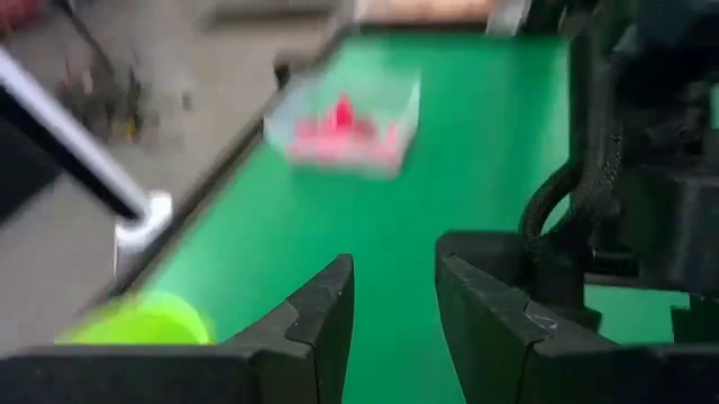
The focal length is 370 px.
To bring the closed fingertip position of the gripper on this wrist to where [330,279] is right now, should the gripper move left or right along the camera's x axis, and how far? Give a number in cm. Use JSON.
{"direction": "left", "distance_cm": 1.8}

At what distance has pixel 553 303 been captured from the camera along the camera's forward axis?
142mm

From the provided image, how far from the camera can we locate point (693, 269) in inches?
4.30

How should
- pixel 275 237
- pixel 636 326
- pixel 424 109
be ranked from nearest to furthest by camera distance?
1. pixel 636 326
2. pixel 275 237
3. pixel 424 109

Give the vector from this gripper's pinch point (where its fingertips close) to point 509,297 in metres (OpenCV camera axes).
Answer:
(0.020, 0.000, -0.034)

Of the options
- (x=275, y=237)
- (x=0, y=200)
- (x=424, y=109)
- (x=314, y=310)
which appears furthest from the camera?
(x=0, y=200)

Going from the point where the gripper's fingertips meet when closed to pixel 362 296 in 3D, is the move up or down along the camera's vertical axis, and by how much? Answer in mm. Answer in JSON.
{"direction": "down", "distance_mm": 69}

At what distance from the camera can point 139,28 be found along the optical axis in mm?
3613

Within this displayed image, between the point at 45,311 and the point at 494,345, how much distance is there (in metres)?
2.015

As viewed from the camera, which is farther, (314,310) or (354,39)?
(354,39)

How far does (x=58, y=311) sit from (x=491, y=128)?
72.21 inches

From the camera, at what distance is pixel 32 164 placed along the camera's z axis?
2028 mm

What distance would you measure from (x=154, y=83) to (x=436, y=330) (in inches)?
123.55

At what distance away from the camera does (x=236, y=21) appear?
320.6 cm

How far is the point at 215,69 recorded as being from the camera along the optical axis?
2.708 metres

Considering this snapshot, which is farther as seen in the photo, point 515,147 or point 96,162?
point 96,162

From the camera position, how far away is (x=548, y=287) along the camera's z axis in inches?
5.65

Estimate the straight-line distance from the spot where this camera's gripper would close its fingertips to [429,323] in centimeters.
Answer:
23.3

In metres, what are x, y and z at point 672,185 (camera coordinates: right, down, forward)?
(0.098, -0.006, 0.114)

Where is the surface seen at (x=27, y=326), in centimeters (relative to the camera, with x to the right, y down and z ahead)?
(-136.7, 49.1, 147.1)

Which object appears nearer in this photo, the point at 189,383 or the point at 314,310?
the point at 189,383

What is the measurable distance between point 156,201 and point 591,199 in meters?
2.011

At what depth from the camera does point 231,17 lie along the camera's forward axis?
3301 millimetres

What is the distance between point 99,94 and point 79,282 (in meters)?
1.783

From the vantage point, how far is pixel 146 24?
11.967ft

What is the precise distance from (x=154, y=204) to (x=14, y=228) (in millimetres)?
838

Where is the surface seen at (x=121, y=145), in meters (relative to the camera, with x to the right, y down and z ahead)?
(-1.529, -0.384, 2.289)
